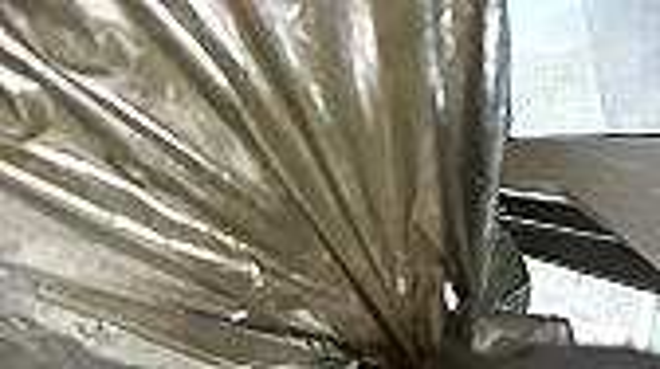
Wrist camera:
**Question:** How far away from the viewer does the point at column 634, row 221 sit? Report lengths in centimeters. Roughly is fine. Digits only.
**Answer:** 16

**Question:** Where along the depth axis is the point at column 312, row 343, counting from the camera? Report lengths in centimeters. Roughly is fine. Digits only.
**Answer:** 13

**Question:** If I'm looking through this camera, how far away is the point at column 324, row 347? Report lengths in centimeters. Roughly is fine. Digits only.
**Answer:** 13

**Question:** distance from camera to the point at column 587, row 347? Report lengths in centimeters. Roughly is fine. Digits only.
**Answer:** 7

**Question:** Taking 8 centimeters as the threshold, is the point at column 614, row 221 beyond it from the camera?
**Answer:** Yes

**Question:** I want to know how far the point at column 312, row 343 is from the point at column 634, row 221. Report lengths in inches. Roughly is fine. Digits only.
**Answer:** 6

